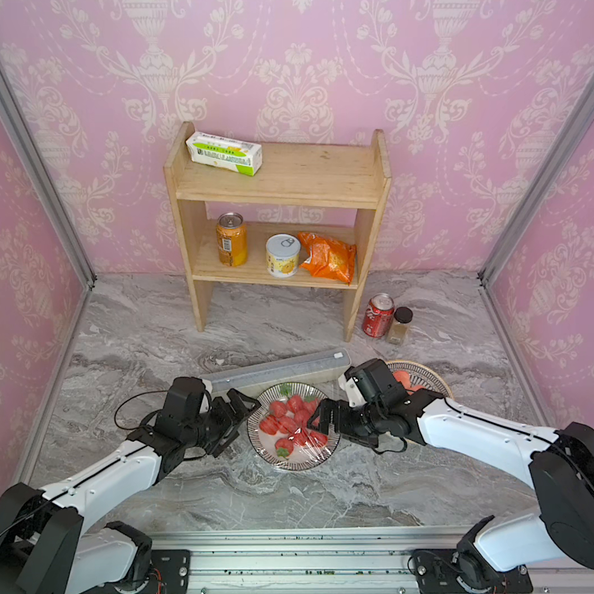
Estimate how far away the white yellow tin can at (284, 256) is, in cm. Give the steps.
True size ≈ 9.9 cm
Edge pixels: (284, 233), (284, 278)
Size in pixels = 278 − 233 = 45 px
Focal length ≈ 420 px
Depth = focal length × true size / size in pixels = 420 × 9.9 / 45 = 92.4 cm
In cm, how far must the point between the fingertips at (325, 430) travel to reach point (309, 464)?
7.9
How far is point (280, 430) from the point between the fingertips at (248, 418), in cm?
8.2
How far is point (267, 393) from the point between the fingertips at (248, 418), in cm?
9.7
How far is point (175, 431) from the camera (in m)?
0.68
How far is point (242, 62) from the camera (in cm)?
81.9
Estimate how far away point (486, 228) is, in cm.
114.4
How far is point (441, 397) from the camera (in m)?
0.63
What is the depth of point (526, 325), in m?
1.10
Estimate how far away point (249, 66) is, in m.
0.83
